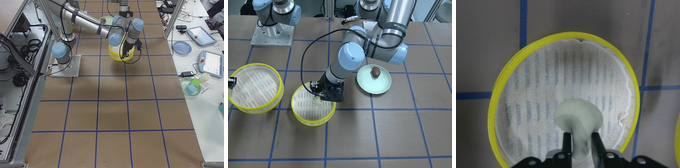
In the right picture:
**Question:** Between the mushroom @ (x=579, y=120) and the spot at (x=584, y=19), which is nearer the lens?
**Answer:** the mushroom @ (x=579, y=120)

**Question:** Hey, which is nearer the camera, the spot at (x=632, y=54) or the spot at (x=596, y=109)?
**Answer:** the spot at (x=596, y=109)

**Question:** What's the distance from my viewpoint to the spot at (x=539, y=71)? No need to be exact.
**Answer:** 0.23m

**Question:** Checking: how far is the spot at (x=596, y=109) from the mushroom @ (x=579, y=120)? No need to be exact.
**Answer:** 0.03m

